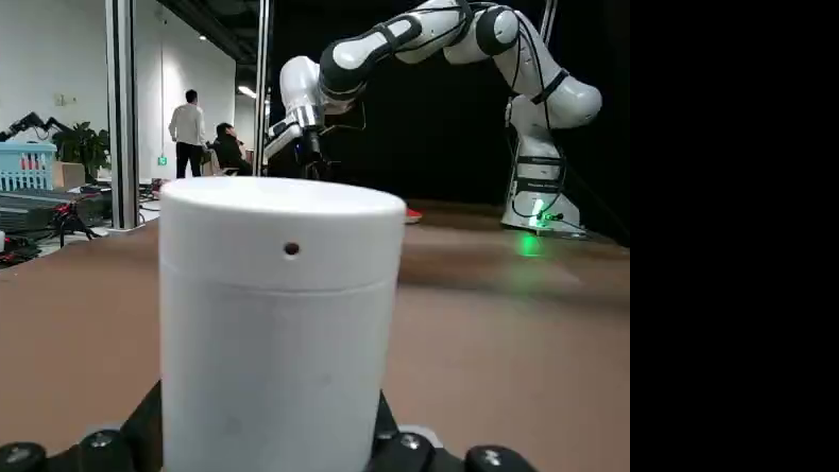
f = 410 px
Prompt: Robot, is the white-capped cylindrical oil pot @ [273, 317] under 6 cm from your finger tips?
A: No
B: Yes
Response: A: No

